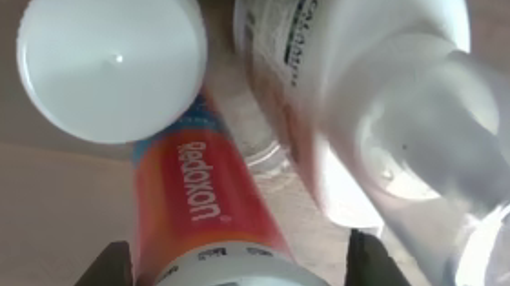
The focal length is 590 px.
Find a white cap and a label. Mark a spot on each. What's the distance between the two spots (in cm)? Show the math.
White cap: pixel (110, 50), depth ~ 9.2 cm
Label: pixel (203, 208), depth ~ 9.7 cm
Gap in the image plane ~ 3.0 cm
Depth gap = 9.7 - 9.2 = 0.5 cm
Straight-line distance = sqrt(gap in the image plane**2 + depth gap**2) = sqrt(3.0**2 + 0.5**2) = 3.0 cm
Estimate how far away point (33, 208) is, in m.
0.225
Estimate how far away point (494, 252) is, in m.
0.072
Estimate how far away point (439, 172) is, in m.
0.081
